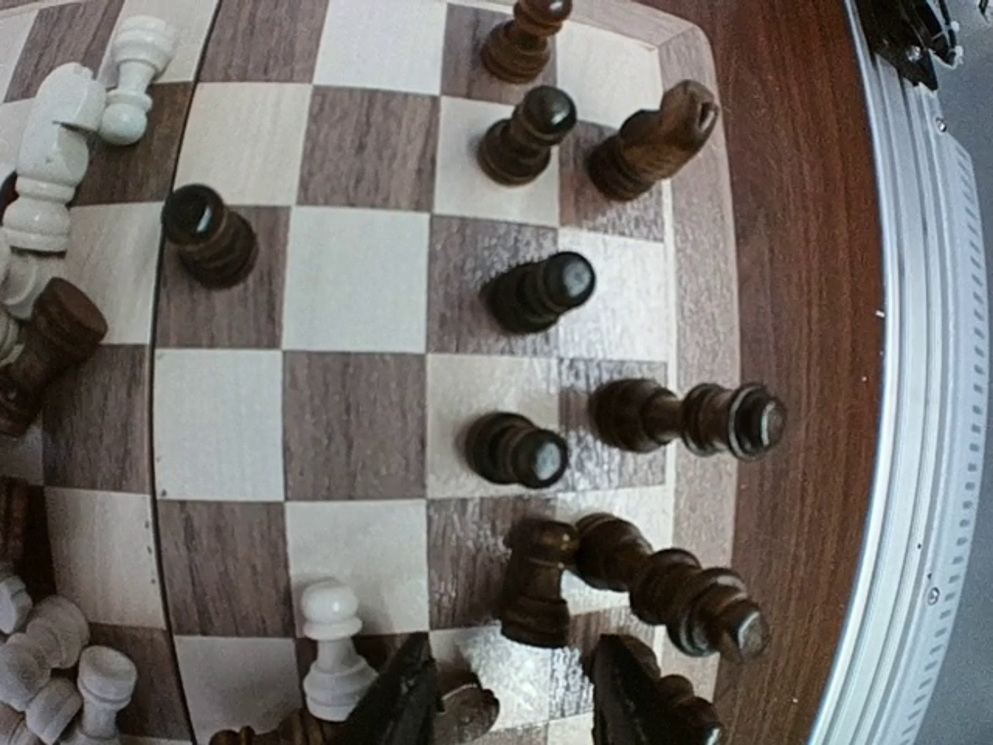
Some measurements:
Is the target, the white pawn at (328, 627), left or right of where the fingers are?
Left.

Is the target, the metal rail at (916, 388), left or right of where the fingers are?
Right.

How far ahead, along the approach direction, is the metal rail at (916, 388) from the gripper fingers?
12.1 cm.

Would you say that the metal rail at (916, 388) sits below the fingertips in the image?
No.

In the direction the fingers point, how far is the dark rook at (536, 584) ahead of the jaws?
1.6 cm.

